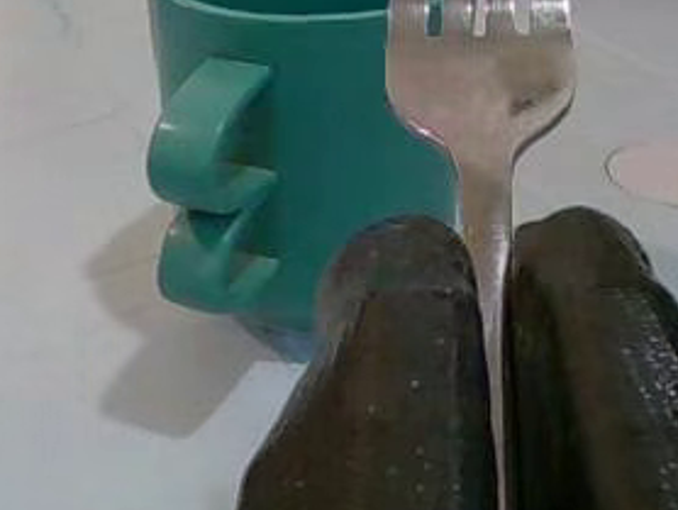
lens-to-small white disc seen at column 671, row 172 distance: 0.333 meters
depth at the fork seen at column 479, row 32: 0.127 meters
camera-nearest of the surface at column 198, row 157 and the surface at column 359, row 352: the surface at column 359, row 352
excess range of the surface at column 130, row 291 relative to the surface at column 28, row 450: 0.050 meters
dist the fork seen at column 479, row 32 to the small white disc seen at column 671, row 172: 0.227 meters
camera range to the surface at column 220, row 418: 0.234 meters
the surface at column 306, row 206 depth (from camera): 0.217 meters
